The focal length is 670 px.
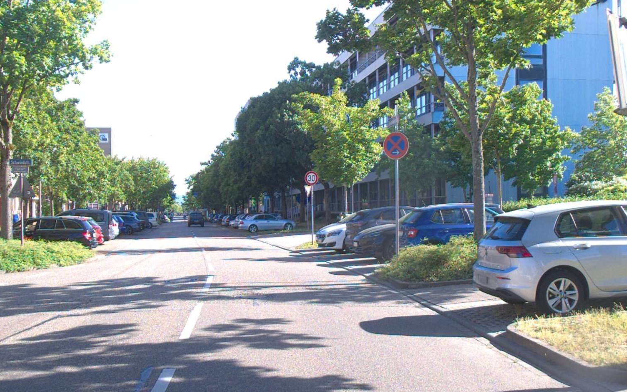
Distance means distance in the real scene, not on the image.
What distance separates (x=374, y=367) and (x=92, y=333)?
396 cm

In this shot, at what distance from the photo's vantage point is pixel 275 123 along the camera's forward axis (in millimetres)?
48263

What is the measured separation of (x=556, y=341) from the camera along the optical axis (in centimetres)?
725

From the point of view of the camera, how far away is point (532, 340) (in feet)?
24.6

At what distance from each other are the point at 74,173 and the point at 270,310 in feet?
168

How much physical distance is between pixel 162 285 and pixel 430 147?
3589cm

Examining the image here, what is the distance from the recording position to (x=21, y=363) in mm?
6814

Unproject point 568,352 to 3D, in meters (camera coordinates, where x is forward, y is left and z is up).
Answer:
(6.73, -2.55, -1.49)

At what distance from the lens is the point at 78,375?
630 cm

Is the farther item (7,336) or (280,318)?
(280,318)

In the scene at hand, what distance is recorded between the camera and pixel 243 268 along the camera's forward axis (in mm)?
17871

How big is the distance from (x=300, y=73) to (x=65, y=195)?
23.5 meters

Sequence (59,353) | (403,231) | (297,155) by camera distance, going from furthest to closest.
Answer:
(297,155) > (403,231) > (59,353)

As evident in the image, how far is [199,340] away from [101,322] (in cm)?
210

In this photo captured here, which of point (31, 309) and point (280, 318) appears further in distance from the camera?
point (31, 309)

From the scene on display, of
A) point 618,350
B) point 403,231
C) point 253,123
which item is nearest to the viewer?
point 618,350

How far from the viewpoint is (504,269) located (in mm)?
9184

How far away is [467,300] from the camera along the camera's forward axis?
11186mm

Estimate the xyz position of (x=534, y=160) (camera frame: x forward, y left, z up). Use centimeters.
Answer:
(4730, -1542, 237)

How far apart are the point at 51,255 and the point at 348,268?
955 centimetres

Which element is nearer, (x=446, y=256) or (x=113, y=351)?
(x=113, y=351)

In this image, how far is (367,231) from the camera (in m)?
19.7

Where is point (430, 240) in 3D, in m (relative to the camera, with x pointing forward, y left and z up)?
(17.03, -2.96, -1.07)
